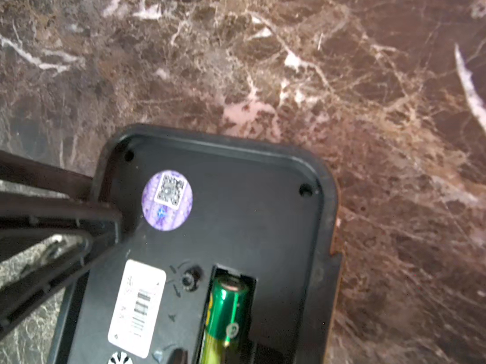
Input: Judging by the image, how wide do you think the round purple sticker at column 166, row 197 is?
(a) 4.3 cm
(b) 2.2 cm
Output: b
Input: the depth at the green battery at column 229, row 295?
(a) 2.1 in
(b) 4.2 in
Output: b
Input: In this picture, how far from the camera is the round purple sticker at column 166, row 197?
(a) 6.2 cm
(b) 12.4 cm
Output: b
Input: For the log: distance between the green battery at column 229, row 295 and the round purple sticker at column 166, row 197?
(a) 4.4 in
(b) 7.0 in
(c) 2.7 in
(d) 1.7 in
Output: d
